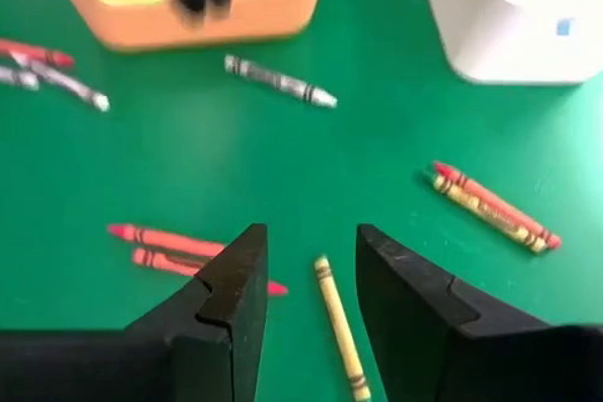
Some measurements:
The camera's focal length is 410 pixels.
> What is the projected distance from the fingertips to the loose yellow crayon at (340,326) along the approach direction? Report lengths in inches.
3.4 in
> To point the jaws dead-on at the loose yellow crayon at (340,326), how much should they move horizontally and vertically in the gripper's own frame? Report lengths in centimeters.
2.2 cm to the right, then 10.2 cm down
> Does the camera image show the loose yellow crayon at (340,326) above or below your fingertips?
below
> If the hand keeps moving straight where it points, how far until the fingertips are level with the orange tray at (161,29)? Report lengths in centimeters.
22.8 cm
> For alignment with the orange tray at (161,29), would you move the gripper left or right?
left
